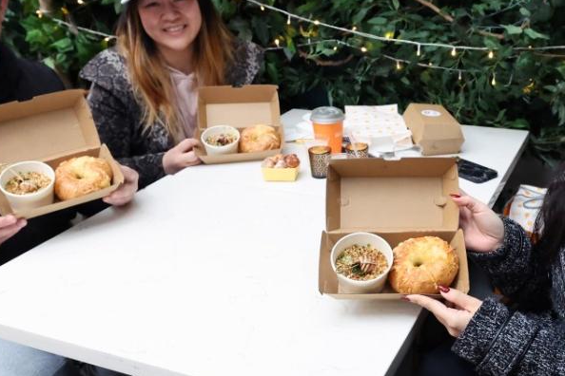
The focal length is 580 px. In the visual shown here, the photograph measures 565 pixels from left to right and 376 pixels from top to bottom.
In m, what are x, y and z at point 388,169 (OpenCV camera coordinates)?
(0.26, -0.05, 1.40)

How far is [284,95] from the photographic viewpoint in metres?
2.76

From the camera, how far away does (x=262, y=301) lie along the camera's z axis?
1.26 metres

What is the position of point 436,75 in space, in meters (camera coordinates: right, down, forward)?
(0.63, -0.46, 2.32)

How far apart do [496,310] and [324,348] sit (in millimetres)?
349

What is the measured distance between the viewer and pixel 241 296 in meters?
1.28

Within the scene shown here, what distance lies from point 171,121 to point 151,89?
0.14 meters

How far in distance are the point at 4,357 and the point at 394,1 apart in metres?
1.85

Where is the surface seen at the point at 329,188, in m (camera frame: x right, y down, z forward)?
(0.11, 0.00, 1.37)

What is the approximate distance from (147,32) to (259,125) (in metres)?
0.62

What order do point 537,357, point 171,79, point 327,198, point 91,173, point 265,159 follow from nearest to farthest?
point 537,357 → point 327,198 → point 91,173 → point 265,159 → point 171,79

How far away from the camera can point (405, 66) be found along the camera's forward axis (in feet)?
7.74

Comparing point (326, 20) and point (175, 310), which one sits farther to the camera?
point (326, 20)

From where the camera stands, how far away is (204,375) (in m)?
1.05

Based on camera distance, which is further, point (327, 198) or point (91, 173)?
point (91, 173)

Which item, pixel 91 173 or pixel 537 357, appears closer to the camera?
pixel 537 357

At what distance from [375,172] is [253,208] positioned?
42 centimetres

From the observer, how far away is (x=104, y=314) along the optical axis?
1.26 meters

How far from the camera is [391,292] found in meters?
1.19

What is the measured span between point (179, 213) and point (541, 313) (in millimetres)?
1020

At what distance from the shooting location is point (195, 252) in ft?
4.82

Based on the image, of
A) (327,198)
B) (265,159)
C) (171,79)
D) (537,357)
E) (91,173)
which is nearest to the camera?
(537,357)

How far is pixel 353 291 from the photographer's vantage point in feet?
3.94
